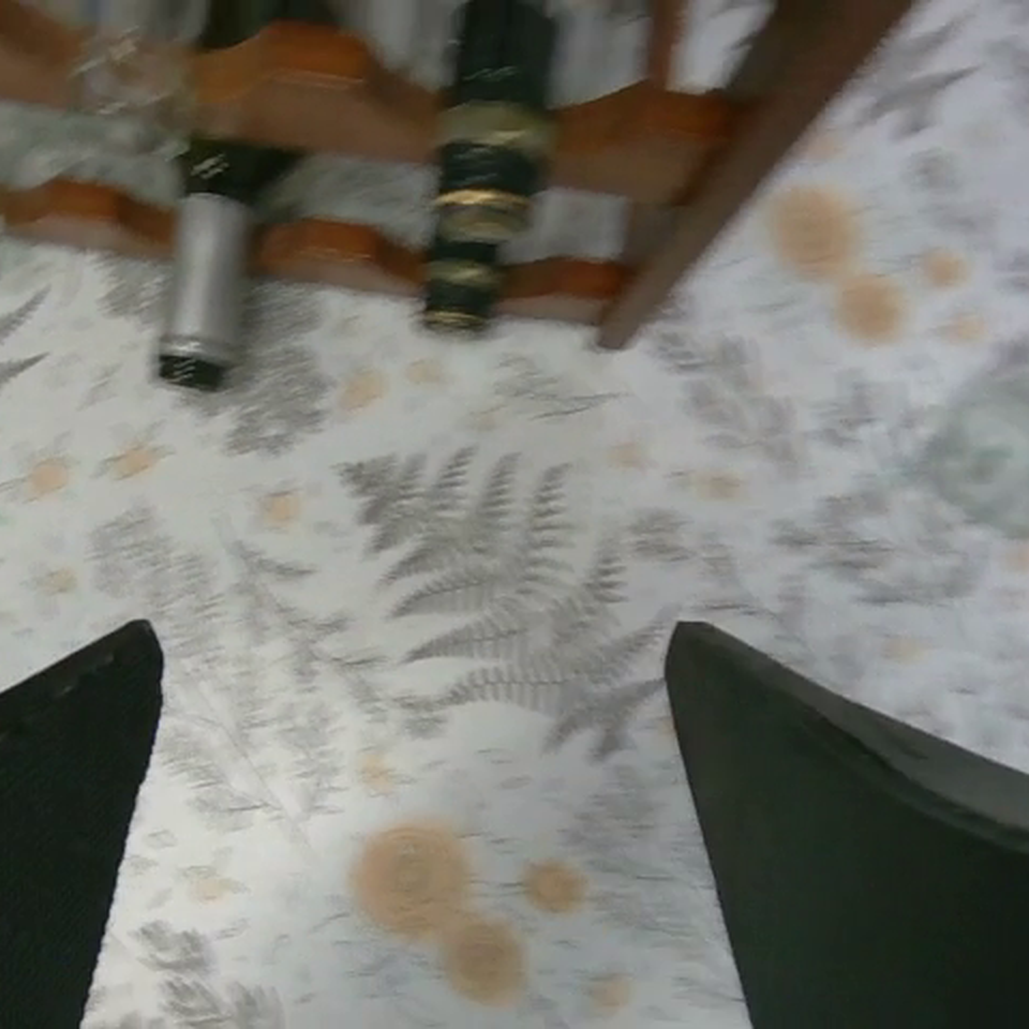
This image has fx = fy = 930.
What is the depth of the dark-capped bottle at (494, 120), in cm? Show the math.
Real span ≈ 2.9 cm
Edge pixels: (441, 119), (554, 123)
Apparent span = sqrt((554 - 441)^2 + (123 - 119)^2) = 113 px
Depth = focal length * real span / apparent span = 930 * 2.9 / 113 = 23.9 cm
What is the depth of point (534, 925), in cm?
35.9
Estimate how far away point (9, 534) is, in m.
0.368
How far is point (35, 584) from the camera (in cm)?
36.6
